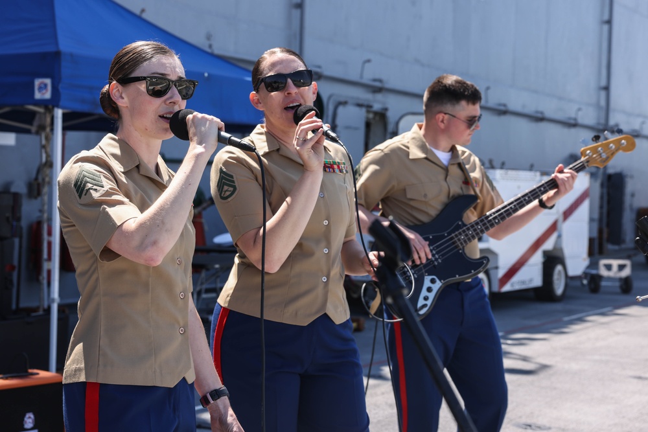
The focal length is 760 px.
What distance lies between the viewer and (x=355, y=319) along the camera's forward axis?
910cm

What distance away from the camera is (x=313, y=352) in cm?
260

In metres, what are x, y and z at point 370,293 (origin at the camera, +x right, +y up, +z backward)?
(0.23, -0.38, -3.74)

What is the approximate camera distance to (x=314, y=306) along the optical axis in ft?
8.62

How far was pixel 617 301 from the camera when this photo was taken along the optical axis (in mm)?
12117

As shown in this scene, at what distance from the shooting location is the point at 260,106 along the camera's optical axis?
2816 mm

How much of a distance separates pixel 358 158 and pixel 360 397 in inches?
427

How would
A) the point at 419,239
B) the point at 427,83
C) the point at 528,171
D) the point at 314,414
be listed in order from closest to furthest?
the point at 314,414
the point at 419,239
the point at 528,171
the point at 427,83

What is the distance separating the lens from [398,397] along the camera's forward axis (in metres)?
3.41

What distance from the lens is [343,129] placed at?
13242 mm

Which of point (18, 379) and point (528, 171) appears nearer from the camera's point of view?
point (18, 379)

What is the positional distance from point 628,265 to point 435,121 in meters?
10.3

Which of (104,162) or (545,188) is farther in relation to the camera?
(545,188)

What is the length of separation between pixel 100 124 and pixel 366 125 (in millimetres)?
7483

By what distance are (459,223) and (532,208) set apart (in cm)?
44

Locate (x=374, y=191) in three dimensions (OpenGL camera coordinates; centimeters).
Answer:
(24, 12, -365)

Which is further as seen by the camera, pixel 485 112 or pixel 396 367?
pixel 485 112

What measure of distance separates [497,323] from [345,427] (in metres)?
7.47

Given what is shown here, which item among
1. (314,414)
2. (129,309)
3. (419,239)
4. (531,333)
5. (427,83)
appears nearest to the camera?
(129,309)

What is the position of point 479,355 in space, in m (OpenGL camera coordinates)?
(0.71, -0.64, -3.44)

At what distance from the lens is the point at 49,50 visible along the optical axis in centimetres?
503

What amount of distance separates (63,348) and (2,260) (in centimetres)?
132

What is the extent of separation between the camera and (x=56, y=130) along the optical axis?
5301mm
